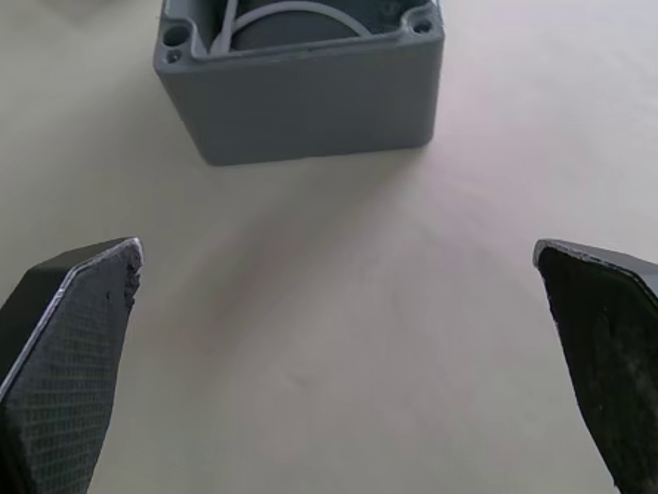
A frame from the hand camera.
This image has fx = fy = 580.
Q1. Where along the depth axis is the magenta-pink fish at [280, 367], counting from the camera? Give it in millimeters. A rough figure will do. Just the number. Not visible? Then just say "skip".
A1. skip

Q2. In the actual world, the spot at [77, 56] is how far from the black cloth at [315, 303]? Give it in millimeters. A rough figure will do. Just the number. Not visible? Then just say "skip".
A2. skip

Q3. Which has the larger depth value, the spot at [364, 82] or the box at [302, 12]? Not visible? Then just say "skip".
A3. box at [302, 12]

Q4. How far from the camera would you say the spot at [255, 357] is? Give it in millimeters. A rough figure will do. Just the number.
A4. 141

